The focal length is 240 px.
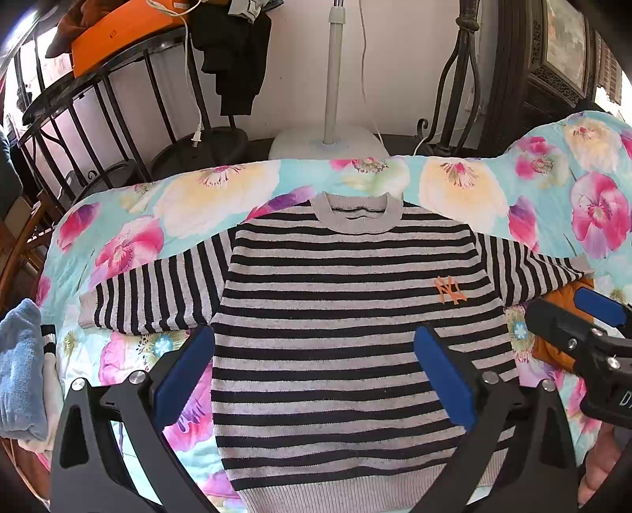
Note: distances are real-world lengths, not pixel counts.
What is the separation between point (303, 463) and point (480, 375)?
8.65 inches

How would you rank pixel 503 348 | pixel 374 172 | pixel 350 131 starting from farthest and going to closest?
pixel 350 131 > pixel 374 172 > pixel 503 348

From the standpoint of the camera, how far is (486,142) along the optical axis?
0.650 meters

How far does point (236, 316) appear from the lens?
11.17 inches

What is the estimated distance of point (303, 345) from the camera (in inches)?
10.68

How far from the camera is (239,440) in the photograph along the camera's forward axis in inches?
7.72

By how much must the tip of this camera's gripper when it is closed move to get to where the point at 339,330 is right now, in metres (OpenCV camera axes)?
(0.031, 0.053, 0.151)

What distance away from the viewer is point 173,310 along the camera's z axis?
0.949 ft

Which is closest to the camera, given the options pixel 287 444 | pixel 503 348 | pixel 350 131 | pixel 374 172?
pixel 287 444

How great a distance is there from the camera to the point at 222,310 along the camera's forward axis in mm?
284

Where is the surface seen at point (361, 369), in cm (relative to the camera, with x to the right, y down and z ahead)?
(5.4, 12.8, 25.2)

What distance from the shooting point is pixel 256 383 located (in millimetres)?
239

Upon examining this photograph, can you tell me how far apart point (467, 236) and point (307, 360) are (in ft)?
1.056

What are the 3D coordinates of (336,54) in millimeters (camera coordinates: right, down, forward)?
(54, -484, 421)

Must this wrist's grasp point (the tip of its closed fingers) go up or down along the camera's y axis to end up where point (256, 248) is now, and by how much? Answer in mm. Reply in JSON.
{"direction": "up", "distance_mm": 48}

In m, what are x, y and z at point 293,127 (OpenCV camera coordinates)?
(-0.071, -0.446, 0.741)

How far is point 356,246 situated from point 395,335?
0.469ft

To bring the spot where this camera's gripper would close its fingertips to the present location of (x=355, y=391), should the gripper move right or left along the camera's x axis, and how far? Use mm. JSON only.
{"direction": "right", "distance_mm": 46}

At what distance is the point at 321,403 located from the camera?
224 millimetres

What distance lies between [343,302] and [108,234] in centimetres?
49.1

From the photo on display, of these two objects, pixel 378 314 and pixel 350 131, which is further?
pixel 350 131

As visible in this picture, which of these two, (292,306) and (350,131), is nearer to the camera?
(292,306)

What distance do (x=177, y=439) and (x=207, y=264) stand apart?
0.247m

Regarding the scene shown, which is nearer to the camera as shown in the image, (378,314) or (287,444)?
(287,444)

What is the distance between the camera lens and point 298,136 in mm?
692

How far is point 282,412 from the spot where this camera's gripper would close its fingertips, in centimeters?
15.8

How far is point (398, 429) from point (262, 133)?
904mm
